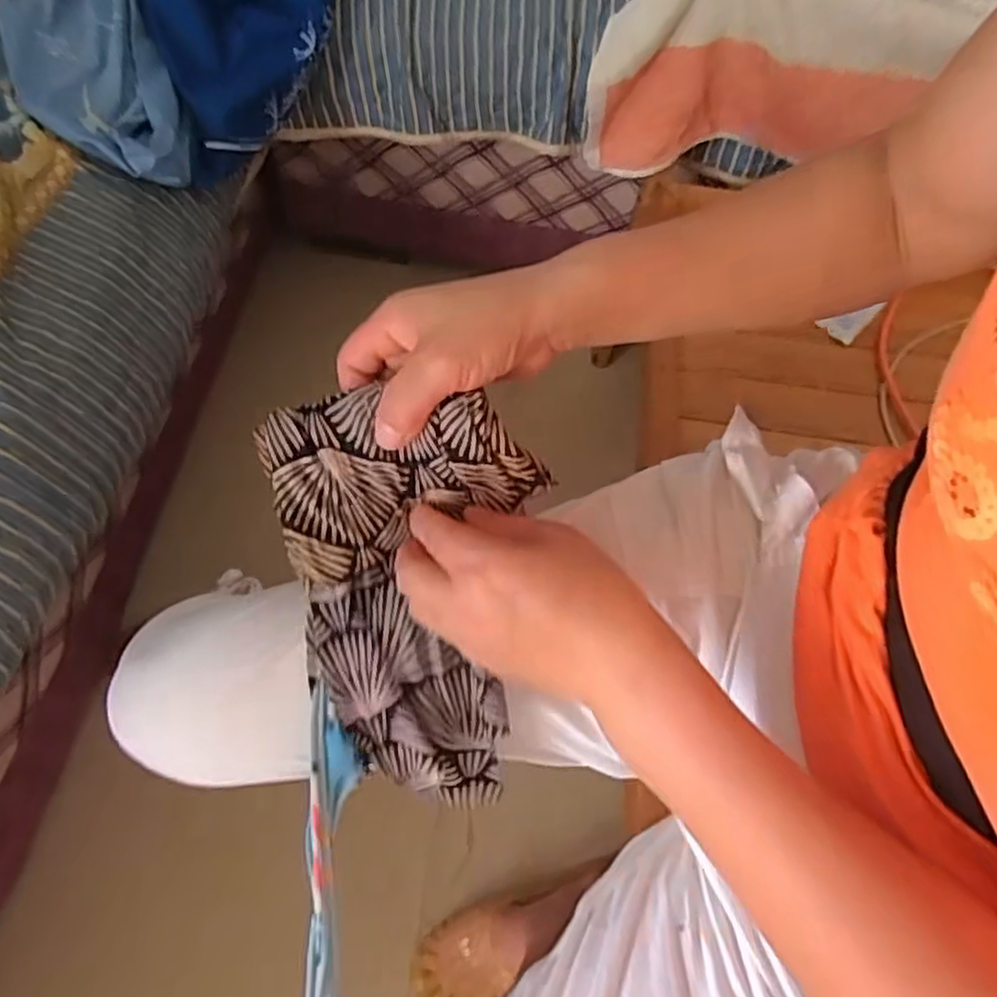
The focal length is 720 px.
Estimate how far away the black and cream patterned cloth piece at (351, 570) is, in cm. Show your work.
Opposite edges: (375, 383), (469, 802)
True span ≈ 21.5 cm
Span in the image = √((469 − 375)² + (802 − 383)²) = 429 px
Depth = focal length × true span / span in the image = 720 × 21.5 / 429 = 36.1 cm
